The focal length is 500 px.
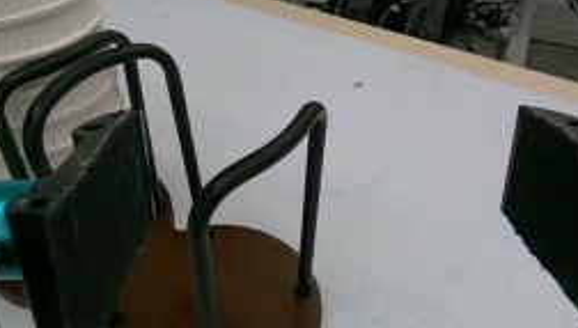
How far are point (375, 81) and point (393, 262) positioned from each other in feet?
0.643

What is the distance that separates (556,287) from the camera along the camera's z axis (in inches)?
10.32

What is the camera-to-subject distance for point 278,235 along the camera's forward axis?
292mm

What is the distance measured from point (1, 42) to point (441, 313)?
0.229m

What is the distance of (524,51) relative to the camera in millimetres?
1696

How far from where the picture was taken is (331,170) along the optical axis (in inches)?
13.26

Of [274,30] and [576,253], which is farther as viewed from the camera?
[274,30]

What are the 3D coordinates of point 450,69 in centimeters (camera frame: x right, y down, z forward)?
(14.3, -8.3, 44.1)

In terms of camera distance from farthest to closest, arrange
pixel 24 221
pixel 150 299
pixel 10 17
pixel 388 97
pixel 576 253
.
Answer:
pixel 388 97
pixel 150 299
pixel 10 17
pixel 576 253
pixel 24 221

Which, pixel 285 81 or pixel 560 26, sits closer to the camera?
pixel 285 81

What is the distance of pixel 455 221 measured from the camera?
301mm

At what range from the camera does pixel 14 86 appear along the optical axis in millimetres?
183

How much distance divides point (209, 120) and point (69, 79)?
21.1cm

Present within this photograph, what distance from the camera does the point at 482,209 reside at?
30.8cm

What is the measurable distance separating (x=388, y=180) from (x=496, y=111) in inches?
4.98

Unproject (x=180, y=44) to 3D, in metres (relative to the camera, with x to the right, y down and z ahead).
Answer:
(-0.105, -0.115, 0.480)

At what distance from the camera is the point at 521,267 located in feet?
0.895

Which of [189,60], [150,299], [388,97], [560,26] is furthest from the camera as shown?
[560,26]

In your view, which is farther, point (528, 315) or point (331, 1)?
point (331, 1)

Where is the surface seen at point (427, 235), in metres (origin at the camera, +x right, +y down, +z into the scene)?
(0.081, 0.042, 0.292)

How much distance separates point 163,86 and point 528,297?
312mm

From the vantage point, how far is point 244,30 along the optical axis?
19.80 inches

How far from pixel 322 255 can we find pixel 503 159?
0.156 m
